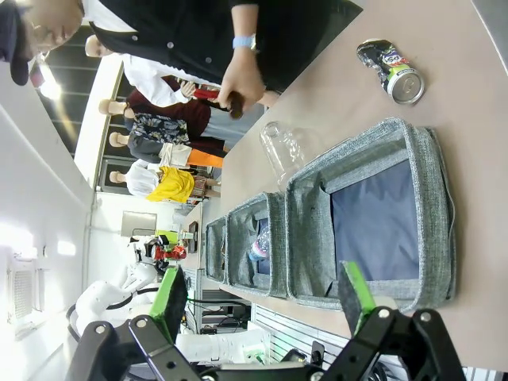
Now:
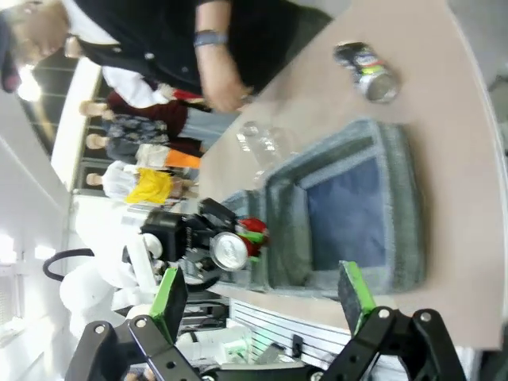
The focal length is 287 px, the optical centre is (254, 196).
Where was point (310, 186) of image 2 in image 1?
[335, 190]
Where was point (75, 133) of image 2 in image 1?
[97, 131]
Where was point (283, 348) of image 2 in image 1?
[304, 355]
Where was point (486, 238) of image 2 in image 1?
out of view
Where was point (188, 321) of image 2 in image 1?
[208, 319]
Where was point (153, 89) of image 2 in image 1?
[174, 89]
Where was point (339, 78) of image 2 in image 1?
[363, 77]
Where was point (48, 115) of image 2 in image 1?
[69, 113]
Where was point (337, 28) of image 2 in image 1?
[362, 24]
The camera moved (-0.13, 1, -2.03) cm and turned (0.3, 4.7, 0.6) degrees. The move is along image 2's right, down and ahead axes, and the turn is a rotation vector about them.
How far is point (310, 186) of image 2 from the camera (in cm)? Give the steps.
In image 1: (335, 190)
Lens distortion: small
Corrected for the turn = (335, 190) rotated by (-0.3, -4.7, -0.6) degrees = (310, 191)
Disparity in y = 191 - 186 = 5 px, too small to triangulate
Depth ≈ 53.8 cm
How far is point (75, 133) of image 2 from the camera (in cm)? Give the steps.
In image 1: (97, 131)
Lens distortion: too large to triangulate
Depth ≈ 420.7 cm
